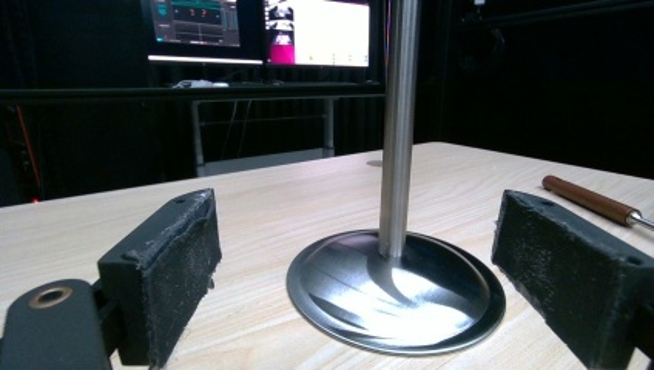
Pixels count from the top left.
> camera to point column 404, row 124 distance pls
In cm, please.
It's about 20.7 cm away.
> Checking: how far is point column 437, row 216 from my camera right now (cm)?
Somewhere near 34.1 cm.
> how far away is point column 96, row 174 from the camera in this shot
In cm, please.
It's 127.1 cm away.
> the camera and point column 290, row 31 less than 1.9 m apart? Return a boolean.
true
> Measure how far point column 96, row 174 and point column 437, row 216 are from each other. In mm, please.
Best guess: 1362 mm.
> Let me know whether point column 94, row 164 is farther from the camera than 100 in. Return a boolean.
false
